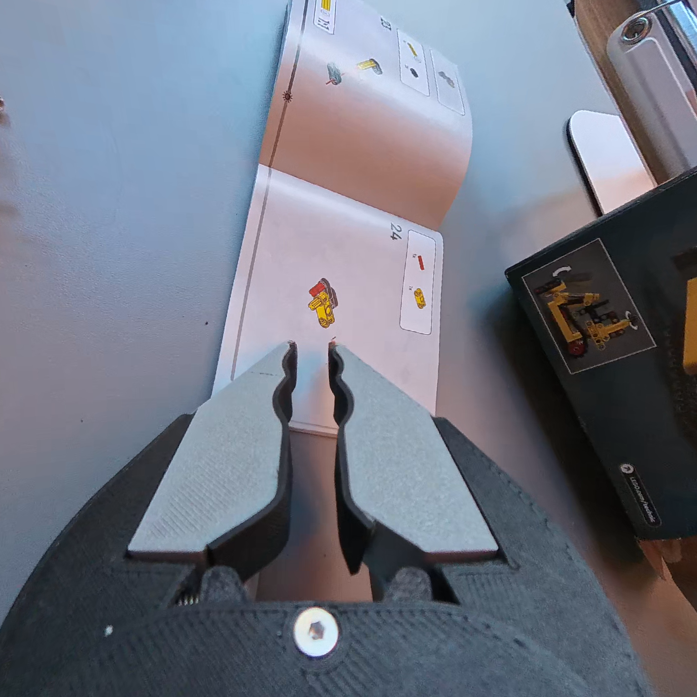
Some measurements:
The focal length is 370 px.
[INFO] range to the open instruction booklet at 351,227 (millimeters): 183
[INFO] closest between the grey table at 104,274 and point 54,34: grey table at 104,274
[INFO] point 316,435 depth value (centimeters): 15
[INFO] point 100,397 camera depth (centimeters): 12
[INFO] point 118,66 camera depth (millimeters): 162
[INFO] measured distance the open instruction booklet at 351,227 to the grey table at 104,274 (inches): 4
